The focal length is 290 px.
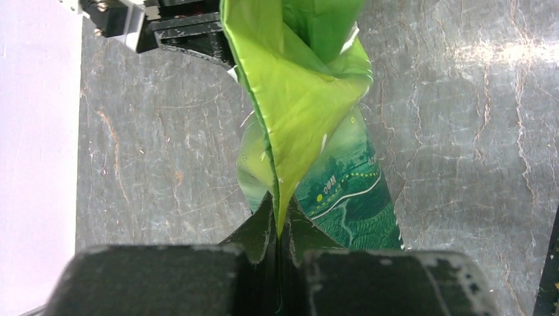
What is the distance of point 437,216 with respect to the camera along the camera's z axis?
28.5 centimetres

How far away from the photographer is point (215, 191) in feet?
1.33

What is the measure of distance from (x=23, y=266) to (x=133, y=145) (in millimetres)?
308

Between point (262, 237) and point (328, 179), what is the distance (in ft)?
0.32

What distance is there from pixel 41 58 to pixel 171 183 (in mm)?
323

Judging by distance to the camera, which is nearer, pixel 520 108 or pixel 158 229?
pixel 520 108

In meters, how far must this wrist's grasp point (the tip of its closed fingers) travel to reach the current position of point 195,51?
0.11

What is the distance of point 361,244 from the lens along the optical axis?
19.0cm

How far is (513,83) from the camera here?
0.25 meters

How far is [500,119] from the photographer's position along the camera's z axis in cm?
25.8

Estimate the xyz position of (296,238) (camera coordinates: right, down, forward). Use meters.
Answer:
(0.004, 0.023, 0.083)

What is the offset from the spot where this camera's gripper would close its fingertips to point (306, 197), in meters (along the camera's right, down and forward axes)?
(0.014, 0.003, 0.009)

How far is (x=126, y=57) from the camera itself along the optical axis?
470 mm

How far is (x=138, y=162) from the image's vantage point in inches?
18.58

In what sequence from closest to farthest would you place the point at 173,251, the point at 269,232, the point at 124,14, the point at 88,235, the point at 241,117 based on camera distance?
the point at 173,251 → the point at 269,232 → the point at 124,14 → the point at 241,117 → the point at 88,235

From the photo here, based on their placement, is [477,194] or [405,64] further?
[405,64]

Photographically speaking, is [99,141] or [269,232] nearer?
[269,232]

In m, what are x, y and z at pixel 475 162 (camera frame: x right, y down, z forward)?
(0.182, 0.003, 0.268)

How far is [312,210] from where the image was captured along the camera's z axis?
6.38 inches

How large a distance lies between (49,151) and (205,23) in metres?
0.52

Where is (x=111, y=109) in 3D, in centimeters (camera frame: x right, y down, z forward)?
(-30.3, -8.6, 49.4)

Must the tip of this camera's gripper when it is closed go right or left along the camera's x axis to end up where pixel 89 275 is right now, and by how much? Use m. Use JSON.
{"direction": "left", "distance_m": 0.020}

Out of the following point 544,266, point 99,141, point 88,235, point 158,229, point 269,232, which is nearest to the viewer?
point 269,232

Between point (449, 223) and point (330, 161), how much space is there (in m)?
0.18

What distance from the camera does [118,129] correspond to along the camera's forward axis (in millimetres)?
489

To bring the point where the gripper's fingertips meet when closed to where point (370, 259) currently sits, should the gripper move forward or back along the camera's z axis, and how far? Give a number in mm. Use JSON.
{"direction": "back", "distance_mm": 116}
